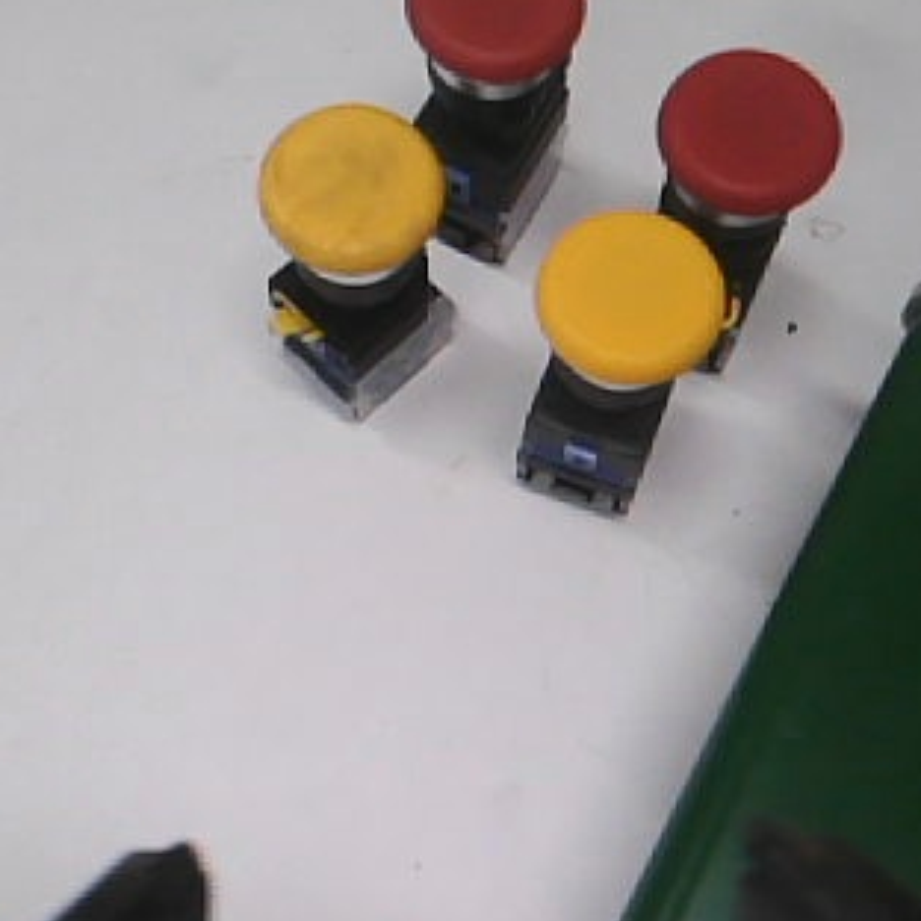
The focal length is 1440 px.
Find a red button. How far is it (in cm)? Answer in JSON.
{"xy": [748, 122], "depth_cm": 30.2}
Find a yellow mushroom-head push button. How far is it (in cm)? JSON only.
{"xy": [346, 178], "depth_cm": 29.7}
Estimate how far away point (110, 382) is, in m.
0.362
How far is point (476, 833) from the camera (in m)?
0.331
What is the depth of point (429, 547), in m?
0.352
